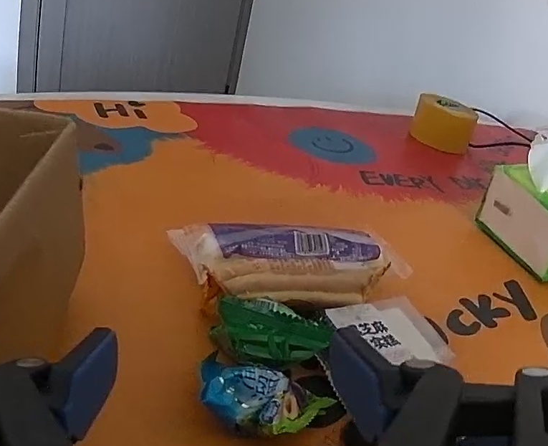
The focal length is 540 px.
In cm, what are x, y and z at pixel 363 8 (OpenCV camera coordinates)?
(25.6, -58.8, 138.3)

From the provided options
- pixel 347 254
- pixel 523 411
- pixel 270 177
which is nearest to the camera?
pixel 523 411

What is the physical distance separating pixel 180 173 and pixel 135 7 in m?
1.64

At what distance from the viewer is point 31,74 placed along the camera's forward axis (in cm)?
175.9

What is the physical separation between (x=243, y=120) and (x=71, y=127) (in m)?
0.35

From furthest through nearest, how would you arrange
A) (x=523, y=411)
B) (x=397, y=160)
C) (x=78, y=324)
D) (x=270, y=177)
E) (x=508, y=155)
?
(x=508, y=155) → (x=397, y=160) → (x=270, y=177) → (x=78, y=324) → (x=523, y=411)

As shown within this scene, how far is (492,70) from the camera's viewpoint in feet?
3.34

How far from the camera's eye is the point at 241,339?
0.24 metres

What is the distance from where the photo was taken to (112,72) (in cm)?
191.6

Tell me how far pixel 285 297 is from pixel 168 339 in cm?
6.4

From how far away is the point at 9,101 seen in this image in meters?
0.49

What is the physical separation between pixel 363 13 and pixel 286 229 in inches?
48.34

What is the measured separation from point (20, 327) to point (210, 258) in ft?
0.44

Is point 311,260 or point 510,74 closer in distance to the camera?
point 311,260

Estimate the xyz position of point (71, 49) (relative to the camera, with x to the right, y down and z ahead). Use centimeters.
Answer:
(-73.7, -63.8, 178.8)

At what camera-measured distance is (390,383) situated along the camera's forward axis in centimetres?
10.9

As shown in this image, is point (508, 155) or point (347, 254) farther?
point (508, 155)

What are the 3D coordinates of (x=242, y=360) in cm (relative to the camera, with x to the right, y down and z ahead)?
(-1.4, 6.3, 23.9)

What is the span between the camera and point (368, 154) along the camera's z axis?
56.0cm

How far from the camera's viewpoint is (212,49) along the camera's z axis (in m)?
2.05

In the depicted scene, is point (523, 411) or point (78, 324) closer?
point (523, 411)

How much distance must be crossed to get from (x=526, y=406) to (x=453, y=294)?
294mm

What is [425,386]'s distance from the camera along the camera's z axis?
0.10m
